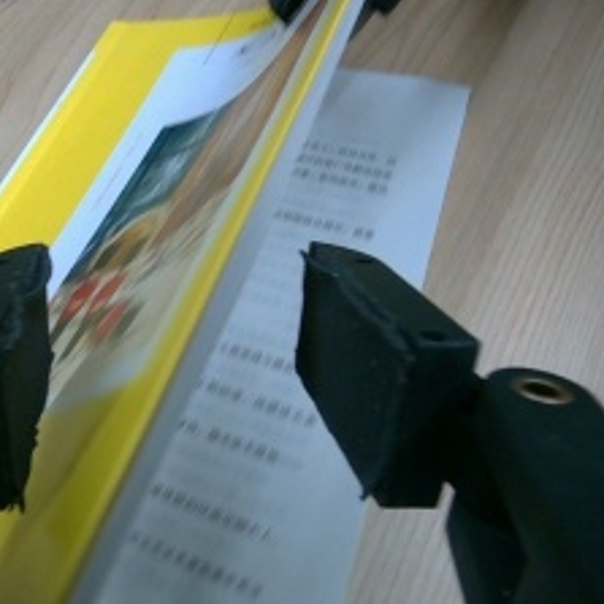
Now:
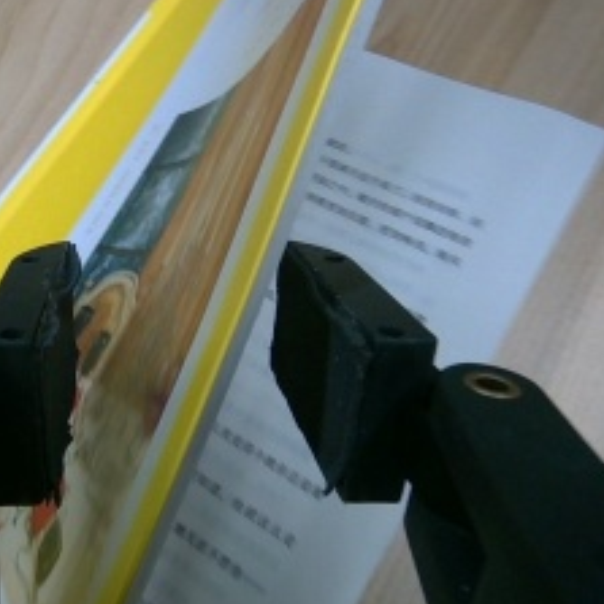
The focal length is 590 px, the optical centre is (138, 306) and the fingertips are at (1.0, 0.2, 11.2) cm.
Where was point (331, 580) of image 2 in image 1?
[327, 581]
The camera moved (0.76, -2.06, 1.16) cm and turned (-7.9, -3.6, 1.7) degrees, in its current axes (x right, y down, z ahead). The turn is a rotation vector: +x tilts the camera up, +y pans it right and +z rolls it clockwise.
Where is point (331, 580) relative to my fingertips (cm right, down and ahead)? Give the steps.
Match in image 1: (327, 581)
Lens distortion: small
With the camera's turn undone = (327, 581) rotated by (7.9, 3.6, -1.7) degrees = (364, 486)
Parallax in y = 486 - 580 = -94 px
Pixels from centre = 486 - 306 = 180 px
Depth = (focal length * move down - pixels from centre * move ahead) / parallax = (590 * (-2.06) - 180 * 1.16) / (-94) = (-1215.4 - 208.8) / (-94) = -1424.2 / (-94) = 15.2 cm
Right of the camera = (x - centre x) * depth / focal length = (331 - 138) * 15.2 / 590 = 5.0 cm
Down from the camera = (y - centre y) * depth / focal length = (580 - 306) * 15.2 / 590 = 7.1 cm
From the fingertips = (right, down, depth) - fingertips = (5.0, 7.1, 15.2) - (1.0, 0.2, 11.2) = (4.0, 6.9, 4.0) cm
If I closed now, would that point be between the fingertips? no
